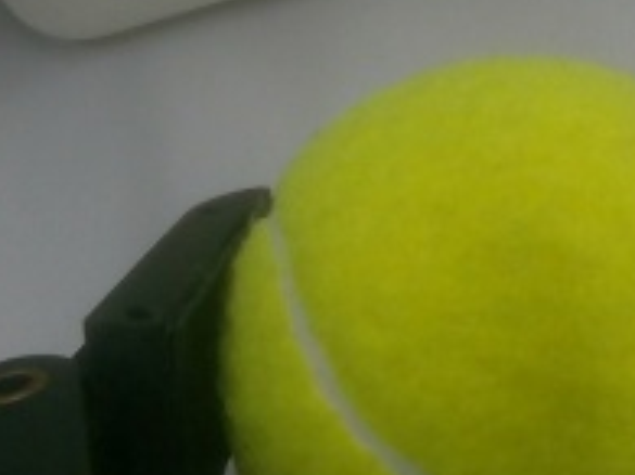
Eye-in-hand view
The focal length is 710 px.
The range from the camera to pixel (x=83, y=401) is 67 millimetres.
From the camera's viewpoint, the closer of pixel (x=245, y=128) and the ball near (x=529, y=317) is the ball near (x=529, y=317).
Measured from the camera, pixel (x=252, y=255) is 78 millimetres away.
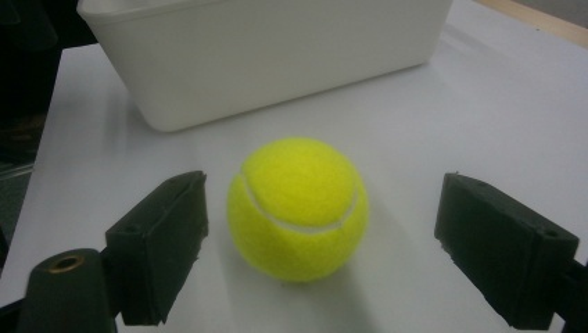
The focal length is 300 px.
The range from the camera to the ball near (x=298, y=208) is 114 millimetres.
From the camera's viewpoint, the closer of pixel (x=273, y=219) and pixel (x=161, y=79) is pixel (x=273, y=219).
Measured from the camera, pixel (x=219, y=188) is 200 millimetres away.
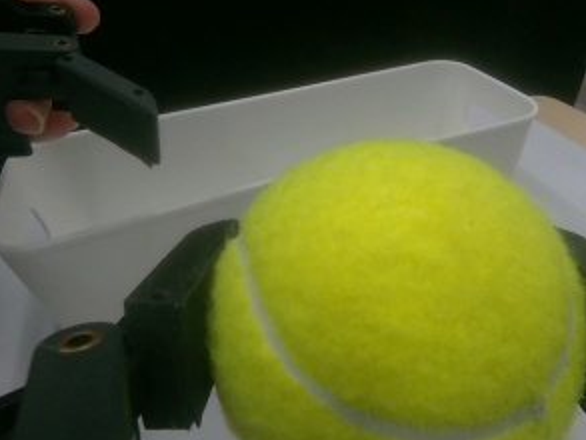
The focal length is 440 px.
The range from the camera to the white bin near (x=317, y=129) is 290 millimetres.
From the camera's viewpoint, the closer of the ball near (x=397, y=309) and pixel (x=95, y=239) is the ball near (x=397, y=309).
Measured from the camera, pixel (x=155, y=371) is 68 millimetres away.
